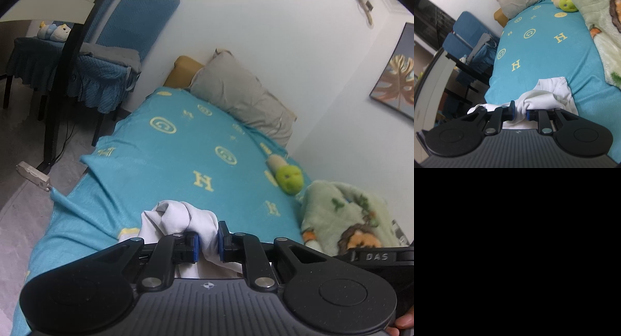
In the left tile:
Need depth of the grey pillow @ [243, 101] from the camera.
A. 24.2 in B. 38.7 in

B. 38.7 in

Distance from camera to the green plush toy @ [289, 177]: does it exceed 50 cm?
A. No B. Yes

B. Yes

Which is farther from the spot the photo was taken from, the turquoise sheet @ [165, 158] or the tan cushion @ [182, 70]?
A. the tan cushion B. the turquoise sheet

A. the tan cushion

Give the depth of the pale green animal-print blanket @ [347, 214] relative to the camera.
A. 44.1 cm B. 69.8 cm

A. 44.1 cm

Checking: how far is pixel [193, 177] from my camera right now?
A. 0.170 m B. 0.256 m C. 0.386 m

C. 0.386 m

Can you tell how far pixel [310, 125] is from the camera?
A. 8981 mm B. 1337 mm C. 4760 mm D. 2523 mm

B. 1337 mm

